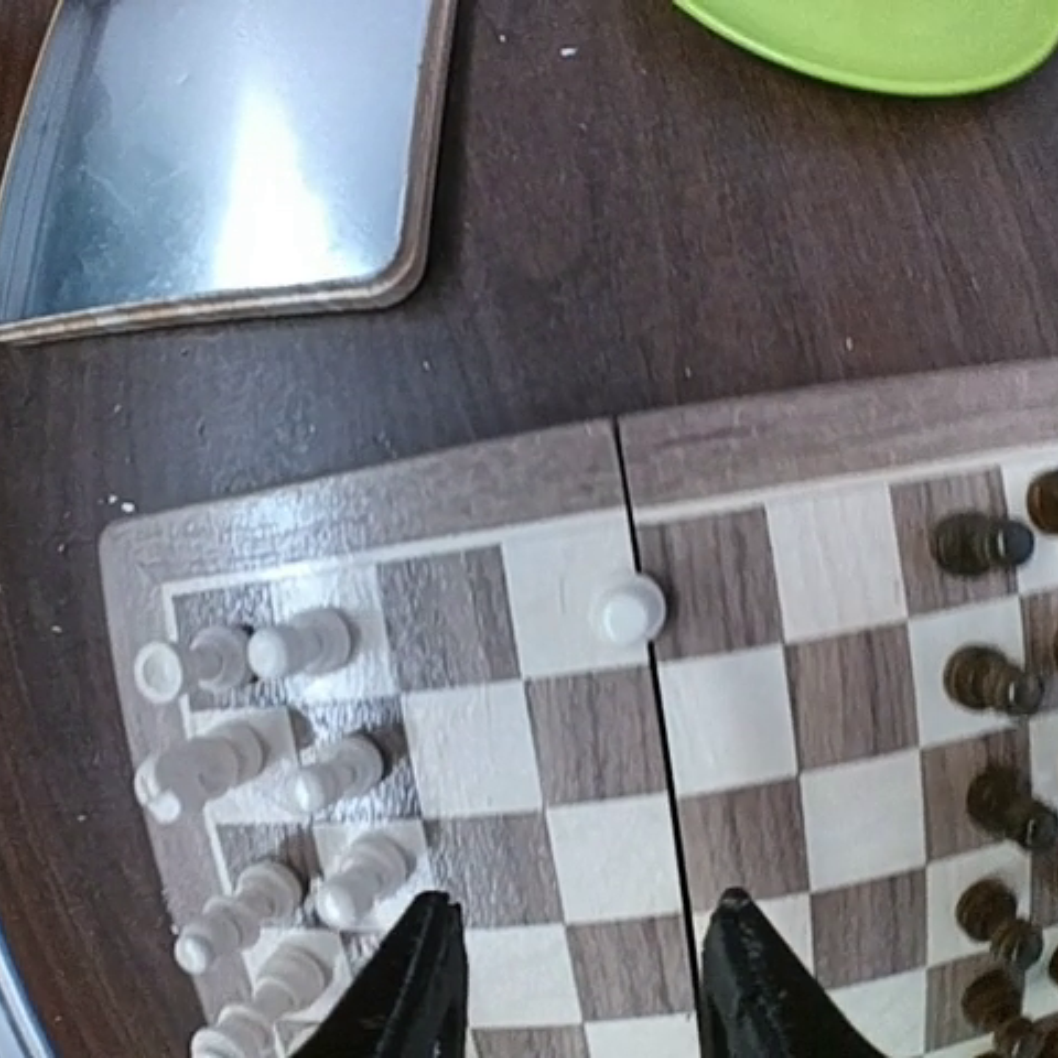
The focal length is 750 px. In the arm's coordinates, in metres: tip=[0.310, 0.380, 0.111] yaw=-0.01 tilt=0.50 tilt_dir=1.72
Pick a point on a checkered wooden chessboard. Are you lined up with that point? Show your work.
Checkered wooden chessboard: pixel (580, 783)
Spot straight below the gripper: (606, 791)
Error right in the image: about -0.005 m
Error up in the image: about 0.002 m
Image right, in the arm's axes = (cos(yaw), sin(yaw)) = (cos(-0.01), sin(-0.01)) = (1.000, -0.010)
Image up, in the arm's axes = (-sin(yaw), cos(yaw)) = (0.010, 1.000)
Move = error right * image right + error up * image up = -0.005 * (1.000, -0.010) + 0.002 * (0.010, 1.000) = (-0.005, 0.002) m
New position = tip + move = (0.310, 0.380) + (-0.005, 0.002) = (0.305, 0.382) m
Distance to move = sqrt((-0.005)^2 + 0.002^2) = 0.005 m
Lined up (within 0.02 m)? 0.005 < 0.02, so yes
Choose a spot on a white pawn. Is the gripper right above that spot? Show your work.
White pawn: pixel (316, 640)
Spot straight below the gripper: (606, 791)
Error right in the image: about -0.062 m
Error up in the image: about 0.035 m
Image right, in the arm's axes = (cos(yaw), sin(yaw)) = (cos(-0.01), sin(-0.01)) = (1.000, -0.010)
Image up, in the arm's axes = (-sin(yaw), cos(yaw)) = (0.010, 1.000)
Move = error right * image right + error up * image up = -0.062 * (1.000, -0.010) + 0.035 * (0.010, 1.000) = (-0.062, 0.036) m
New position = tip + move = (0.310, 0.380) + (-0.062, 0.036) = (0.248, 0.416) m
Distance to move = sqrt((-0.062)^2 + 0.036^2) = 0.072 m
Lined up (within 0.02 m)? 0.072 >= 0.02, so no
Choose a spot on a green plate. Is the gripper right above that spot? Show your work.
Green plate: pixel (878, 45)
Spot straight below the gripper: (606, 791)
Error right in the image: about 0.087 m
Error up in the image: about 0.201 m
Image right, in the arm's axes = (cos(yaw), sin(yaw)) = (cos(-0.01), sin(-0.01)) = (1.000, -0.010)
Image up, in the arm's axes = (-sin(yaw), cos(yaw)) = (0.010, 1.000)
Move = error right * image right + error up * image up = 0.087 * (1.000, -0.010) + 0.201 * (0.010, 1.000) = (0.089, 0.200) m
New position = tip + move = (0.310, 0.380) + (0.089, 0.200) = (0.399, 0.580) m
Distance to move = sqrt(0.089^2 + 0.200^2) = 0.219 m
Lined up (within 0.02 m)? 0.219 >= 0.02, so no
